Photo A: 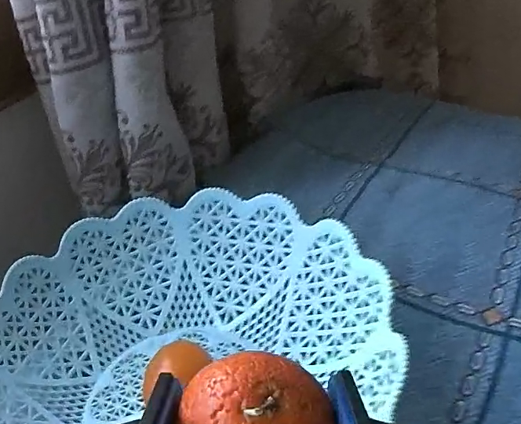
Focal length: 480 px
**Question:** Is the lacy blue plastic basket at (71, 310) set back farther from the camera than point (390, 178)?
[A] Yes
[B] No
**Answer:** [B]

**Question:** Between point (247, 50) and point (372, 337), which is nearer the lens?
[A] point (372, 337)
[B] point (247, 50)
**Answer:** [A]

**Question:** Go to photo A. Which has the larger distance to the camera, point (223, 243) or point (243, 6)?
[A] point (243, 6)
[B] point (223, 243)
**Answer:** [A]

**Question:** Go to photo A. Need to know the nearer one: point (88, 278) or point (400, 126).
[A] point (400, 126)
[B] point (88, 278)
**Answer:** [B]

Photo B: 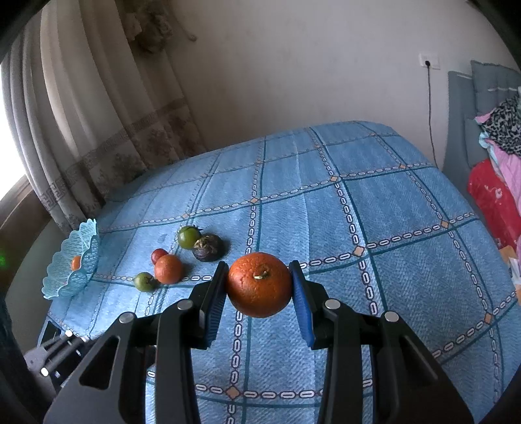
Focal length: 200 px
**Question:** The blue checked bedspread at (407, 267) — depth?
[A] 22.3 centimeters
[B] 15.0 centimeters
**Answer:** [B]

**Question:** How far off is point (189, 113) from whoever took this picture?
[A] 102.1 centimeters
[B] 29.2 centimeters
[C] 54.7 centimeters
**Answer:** [A]

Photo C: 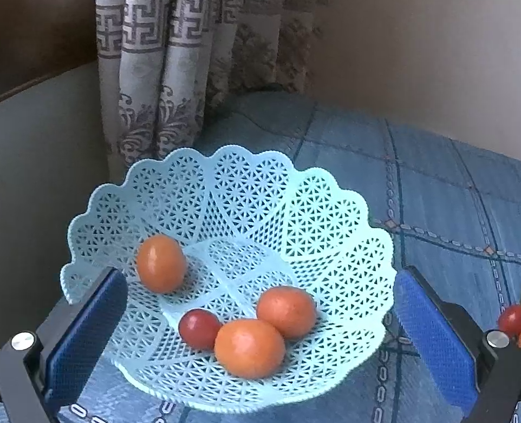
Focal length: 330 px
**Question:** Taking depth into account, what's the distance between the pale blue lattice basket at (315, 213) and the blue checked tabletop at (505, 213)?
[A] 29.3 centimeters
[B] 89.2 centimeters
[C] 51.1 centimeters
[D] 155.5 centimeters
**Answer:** [A]

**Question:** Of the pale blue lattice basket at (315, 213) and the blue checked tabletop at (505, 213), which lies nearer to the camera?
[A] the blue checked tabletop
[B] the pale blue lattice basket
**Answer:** [B]

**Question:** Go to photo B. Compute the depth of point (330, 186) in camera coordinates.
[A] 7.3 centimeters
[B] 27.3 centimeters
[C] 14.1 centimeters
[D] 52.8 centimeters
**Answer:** [B]

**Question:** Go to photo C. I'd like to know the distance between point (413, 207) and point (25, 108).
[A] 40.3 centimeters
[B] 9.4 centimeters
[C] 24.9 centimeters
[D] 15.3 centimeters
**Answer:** [A]

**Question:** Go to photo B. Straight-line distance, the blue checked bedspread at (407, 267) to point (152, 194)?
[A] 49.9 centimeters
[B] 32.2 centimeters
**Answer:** [A]

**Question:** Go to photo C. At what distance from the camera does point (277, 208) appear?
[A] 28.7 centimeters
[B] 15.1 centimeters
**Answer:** [A]

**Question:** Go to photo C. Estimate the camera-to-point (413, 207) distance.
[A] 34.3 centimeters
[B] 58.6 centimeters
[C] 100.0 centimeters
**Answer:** [A]

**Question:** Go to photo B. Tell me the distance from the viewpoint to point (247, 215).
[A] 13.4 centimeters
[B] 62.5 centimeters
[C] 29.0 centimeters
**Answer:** [C]

